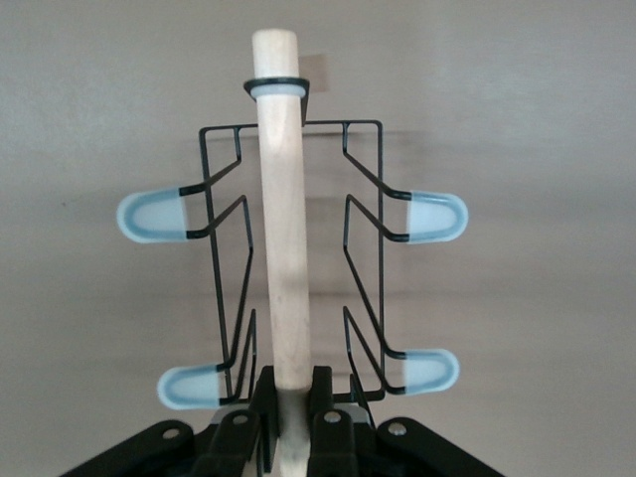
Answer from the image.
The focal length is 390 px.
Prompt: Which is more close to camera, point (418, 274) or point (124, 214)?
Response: point (124, 214)

